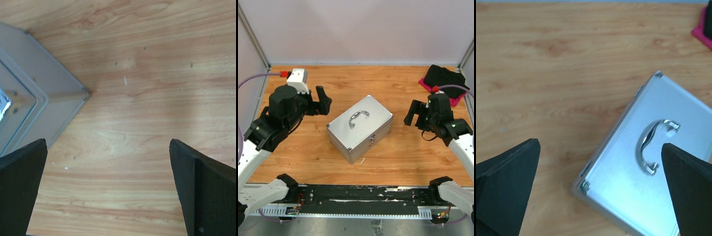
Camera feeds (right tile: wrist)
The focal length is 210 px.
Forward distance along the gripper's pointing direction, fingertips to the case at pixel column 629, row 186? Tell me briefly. 0.041 m along the approach axis.
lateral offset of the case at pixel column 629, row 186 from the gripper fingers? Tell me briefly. Just about 0.041 m to the right.
